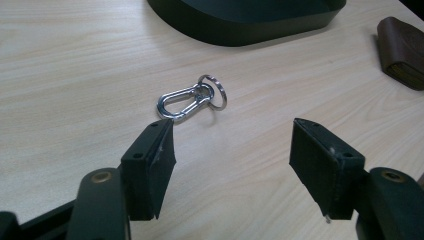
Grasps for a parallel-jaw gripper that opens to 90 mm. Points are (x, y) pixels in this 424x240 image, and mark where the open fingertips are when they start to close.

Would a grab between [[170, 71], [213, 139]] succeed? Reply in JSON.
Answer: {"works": false, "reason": "misses"}

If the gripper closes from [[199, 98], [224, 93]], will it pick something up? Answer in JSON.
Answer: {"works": true}

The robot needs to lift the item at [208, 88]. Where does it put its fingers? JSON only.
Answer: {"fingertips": [[196, 57], [225, 141]]}

